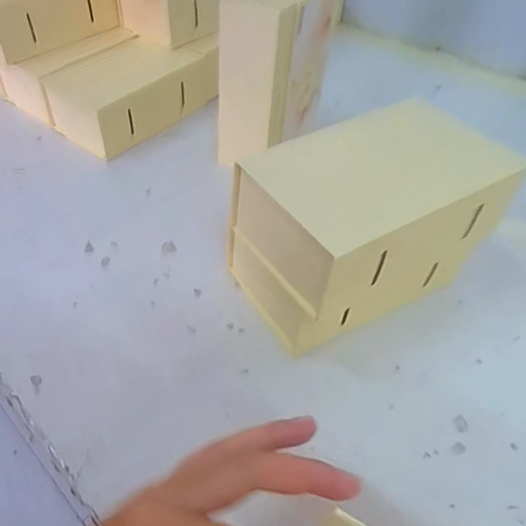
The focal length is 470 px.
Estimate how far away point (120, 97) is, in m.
0.52
